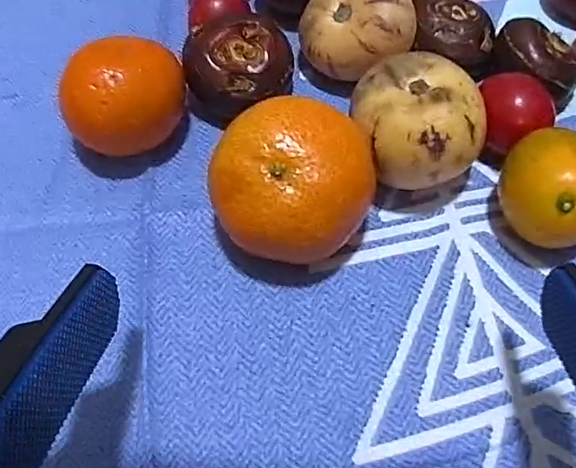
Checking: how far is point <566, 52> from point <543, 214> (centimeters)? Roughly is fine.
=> 8 cm.
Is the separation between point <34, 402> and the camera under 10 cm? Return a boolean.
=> True
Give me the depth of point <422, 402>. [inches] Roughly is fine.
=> 5 in.
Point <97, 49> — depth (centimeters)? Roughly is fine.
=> 16 cm.
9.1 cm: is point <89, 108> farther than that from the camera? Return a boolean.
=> True
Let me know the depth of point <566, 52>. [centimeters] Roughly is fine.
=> 17 cm.
